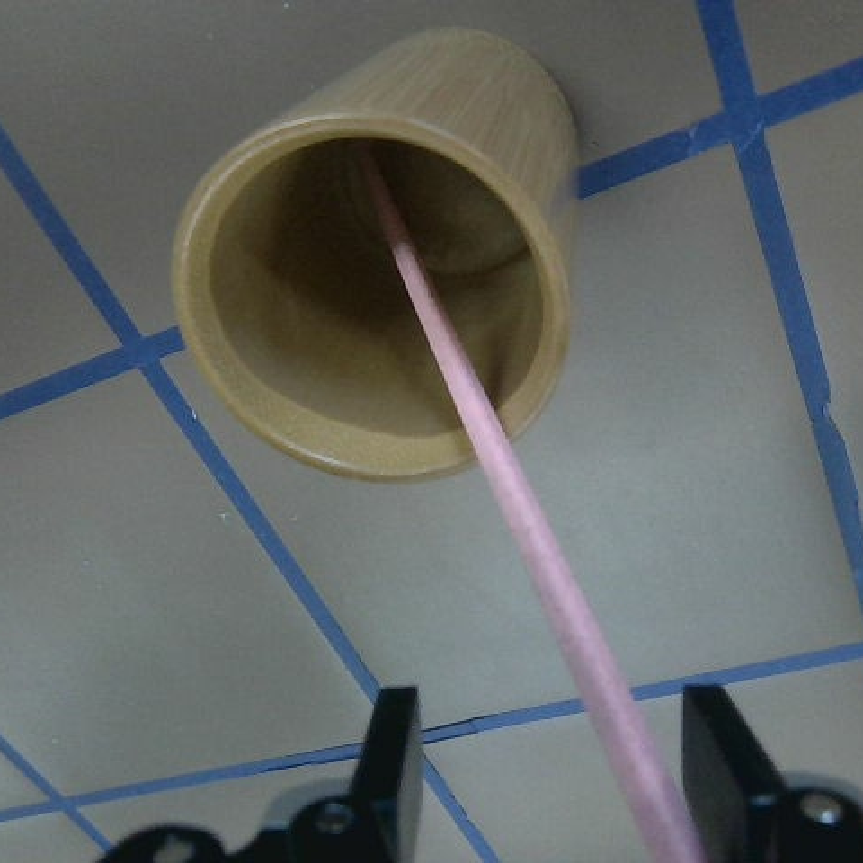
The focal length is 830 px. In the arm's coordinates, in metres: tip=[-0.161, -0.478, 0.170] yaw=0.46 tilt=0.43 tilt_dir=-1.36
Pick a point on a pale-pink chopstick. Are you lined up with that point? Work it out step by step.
Pale-pink chopstick: at (657, 808)
Where the gripper would land: (570, 367)
Error right in the picture ≈ 0.017 m
Error up in the picture ≈ 0.013 m (measured in the arm's xy plane; from this camera angle, the point appears below the landing spot)
Picture right, in the arm's axes = (cos(yaw), sin(yaw)) = (cos(0.46), sin(0.46)) = (0.896, 0.444)
Picture up, in the arm's axes = (-sin(yaw), cos(yaw)) = (-0.444, 0.896)
Move = error right * picture right + error up * picture up = 0.017 * (0.896, 0.444) + 0.013 * (-0.444, 0.896) = (0.009, 0.019) m
Goal = tip + move = (-0.161, -0.478) + (0.009, 0.019) = (-0.152, -0.459) m
Length of the move = sqrt(0.009^2 + 0.019^2) = 0.021 m
Lined up (within 0.02 m)? 0.021 >= 0.02, so no
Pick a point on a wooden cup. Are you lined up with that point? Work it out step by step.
Wooden cup: at (297, 319)
Where the gripper would land: (570, 367)
Error right in the picture ≈ -0.070 m
Error up in the picture ≈ 0.051 m
Picture right, in the arm's axes = (cos(yaw), sin(yaw)) = (cos(0.46), sin(0.46)) = (0.896, 0.444)
Picture up, in the arm's axes = (-sin(yaw), cos(yaw)) = (-0.444, 0.896)
Move = error right * picture right + error up * picture up = -0.070 * (0.896, 0.444) + 0.051 * (-0.444, 0.896) = (-0.085, 0.015) m
Goal = tip + move = (-0.161, -0.478) + (-0.085, 0.015) = (-0.246, -0.463) m
Length of the move = sqrt((-0.085)^2 + 0.015^2) = 0.086 m
Lined up (within 0.02 m)? 0.086 >= 0.02, so no
